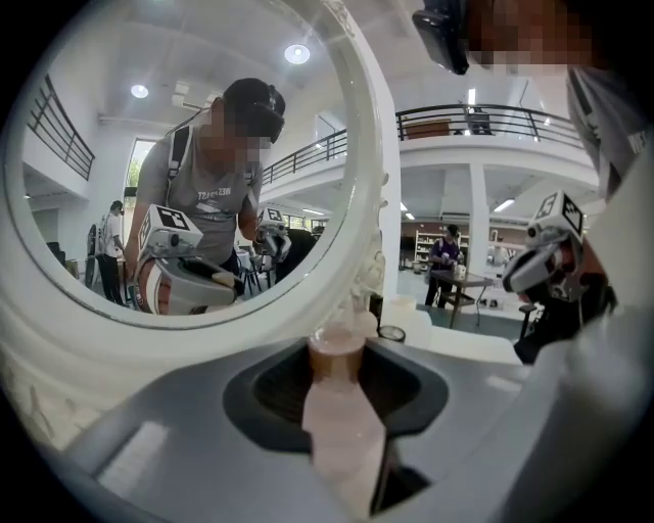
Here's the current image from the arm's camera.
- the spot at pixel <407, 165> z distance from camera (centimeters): 223.7
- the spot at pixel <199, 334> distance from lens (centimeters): 10.8
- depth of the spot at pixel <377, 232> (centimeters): 31.1
